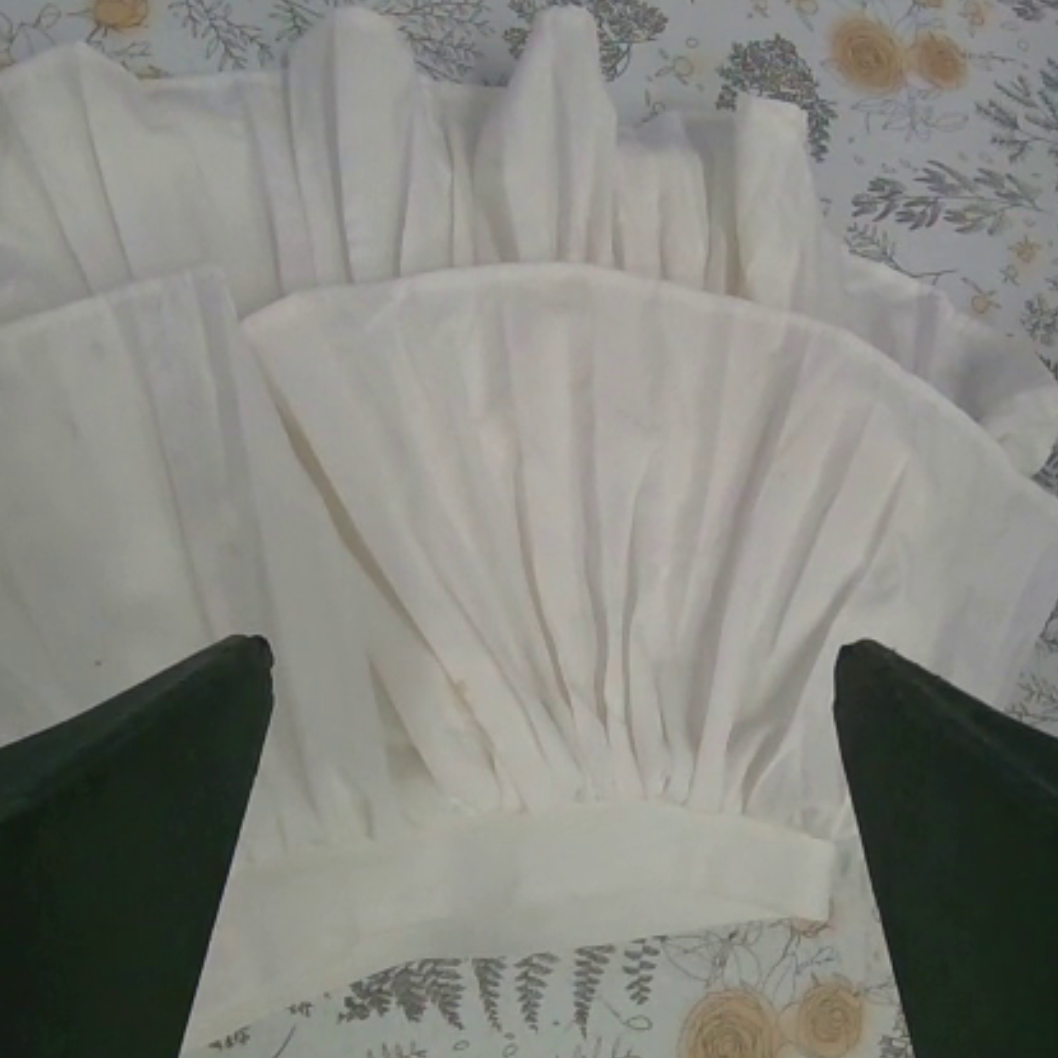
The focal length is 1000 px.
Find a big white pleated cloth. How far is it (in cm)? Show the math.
Pixel: (557, 455)
Opposite edges: (332, 25), (450, 953)
Size in pixels = √((450 - 332)² + (953 - 25)²) = 935 px
True size ≈ 31.5 cm
Distance from the camera = focal length × true size / size in pixels = 1000 × 31.5 / 935 = 33.7 cm
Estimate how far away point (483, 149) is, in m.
0.358
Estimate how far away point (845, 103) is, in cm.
44.9
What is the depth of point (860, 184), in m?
0.441
